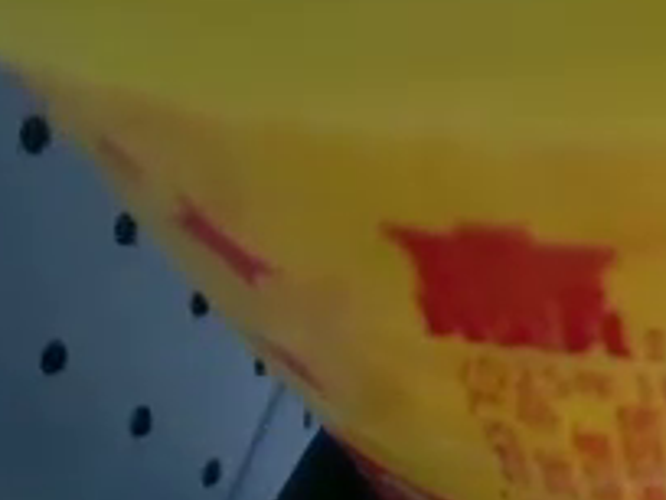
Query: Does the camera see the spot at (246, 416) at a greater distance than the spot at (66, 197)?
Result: yes
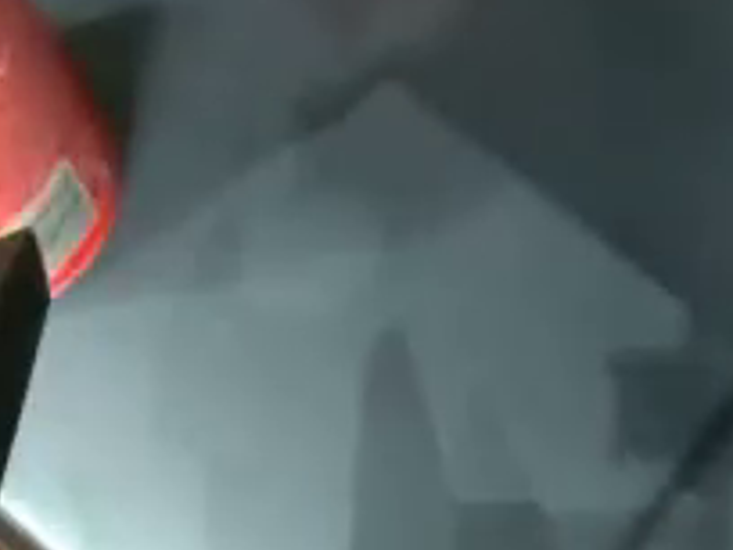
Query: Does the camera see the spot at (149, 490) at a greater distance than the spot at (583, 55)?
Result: no
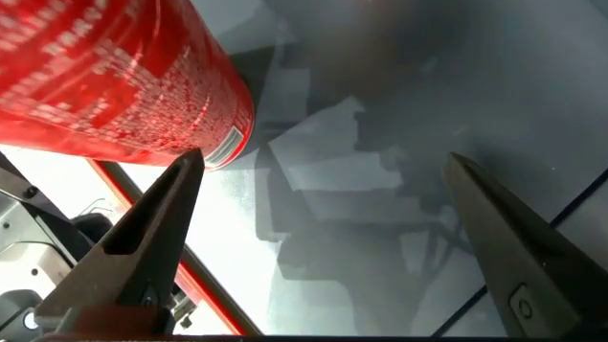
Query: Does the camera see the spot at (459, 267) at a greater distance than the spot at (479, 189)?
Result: yes
